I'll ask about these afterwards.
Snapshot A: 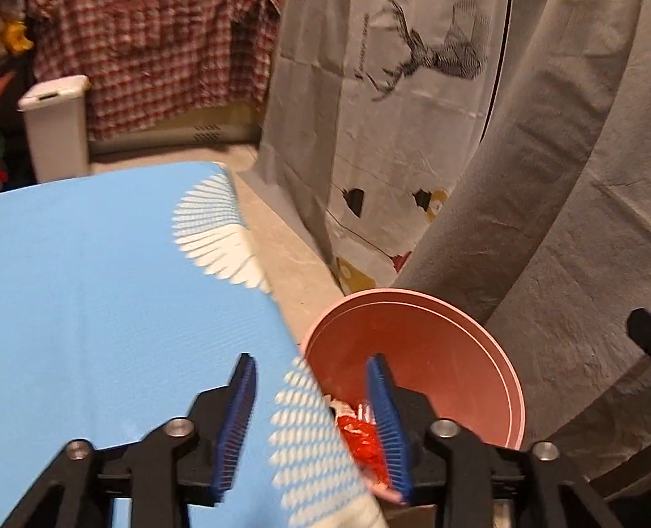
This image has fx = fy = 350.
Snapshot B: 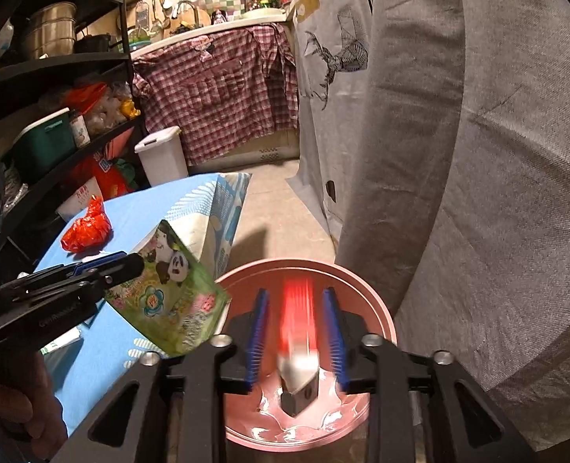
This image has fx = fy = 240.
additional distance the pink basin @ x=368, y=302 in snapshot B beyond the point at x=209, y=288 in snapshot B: 43 mm
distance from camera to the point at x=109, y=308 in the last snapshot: 247 mm
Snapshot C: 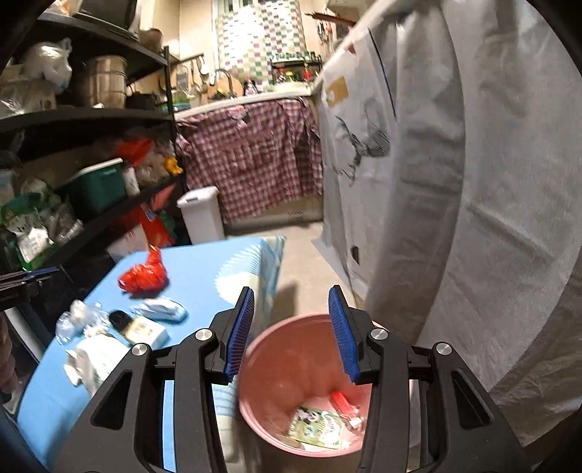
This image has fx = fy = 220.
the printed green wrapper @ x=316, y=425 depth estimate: 373 mm
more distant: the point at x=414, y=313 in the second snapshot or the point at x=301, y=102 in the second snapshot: the point at x=301, y=102 in the second snapshot
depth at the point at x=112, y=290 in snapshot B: 144 mm
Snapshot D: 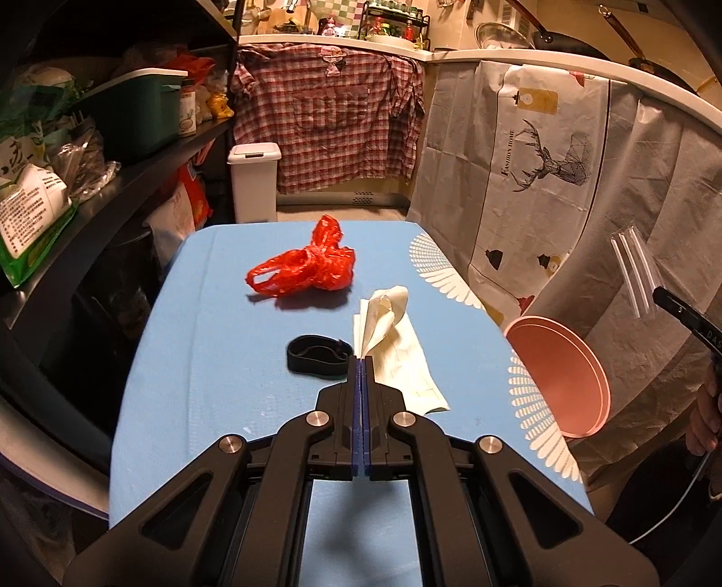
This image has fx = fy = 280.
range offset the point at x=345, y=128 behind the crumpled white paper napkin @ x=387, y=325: 885 mm
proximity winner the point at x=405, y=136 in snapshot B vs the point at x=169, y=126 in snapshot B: the point at x=405, y=136 in snapshot B
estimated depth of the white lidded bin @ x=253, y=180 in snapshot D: 876 mm
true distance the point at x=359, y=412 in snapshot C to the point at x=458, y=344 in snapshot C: 312 mm
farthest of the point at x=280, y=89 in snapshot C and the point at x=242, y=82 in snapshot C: the point at x=242, y=82 in snapshot C
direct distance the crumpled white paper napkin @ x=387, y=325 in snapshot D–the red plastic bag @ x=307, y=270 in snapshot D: 197 mm
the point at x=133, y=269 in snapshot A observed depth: 297 mm
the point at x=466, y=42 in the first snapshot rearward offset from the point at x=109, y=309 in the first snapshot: 117 mm
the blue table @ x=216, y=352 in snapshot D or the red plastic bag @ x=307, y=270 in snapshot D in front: the blue table
